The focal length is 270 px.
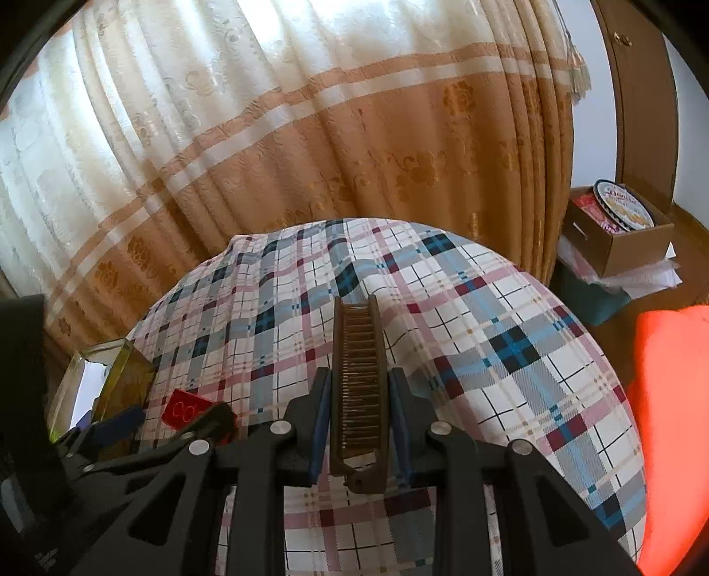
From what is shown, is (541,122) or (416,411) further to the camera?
(541,122)

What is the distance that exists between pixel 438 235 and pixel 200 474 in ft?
0.718

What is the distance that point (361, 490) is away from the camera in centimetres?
8.7

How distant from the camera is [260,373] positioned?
0.189 m

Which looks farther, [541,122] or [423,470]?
[541,122]

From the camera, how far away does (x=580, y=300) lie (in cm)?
62.1

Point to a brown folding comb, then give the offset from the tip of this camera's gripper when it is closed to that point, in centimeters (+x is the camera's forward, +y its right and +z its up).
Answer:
(357, 375), offset (-1.4, -0.1, 0.6)

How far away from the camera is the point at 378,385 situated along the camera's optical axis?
11.1 cm

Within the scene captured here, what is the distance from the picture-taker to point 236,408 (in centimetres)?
17.2

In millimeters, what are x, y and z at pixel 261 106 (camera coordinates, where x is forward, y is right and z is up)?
(321, -150, 310)

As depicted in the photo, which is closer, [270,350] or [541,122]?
[270,350]

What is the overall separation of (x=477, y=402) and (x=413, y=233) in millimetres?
156

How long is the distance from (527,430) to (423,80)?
0.556 meters

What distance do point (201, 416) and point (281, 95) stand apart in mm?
432

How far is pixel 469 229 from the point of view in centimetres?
65.0

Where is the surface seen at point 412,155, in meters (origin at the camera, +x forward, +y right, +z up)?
(0.495, 0.115, 0.310)

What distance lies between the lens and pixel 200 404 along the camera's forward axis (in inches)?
6.16

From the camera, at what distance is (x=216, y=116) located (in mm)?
334
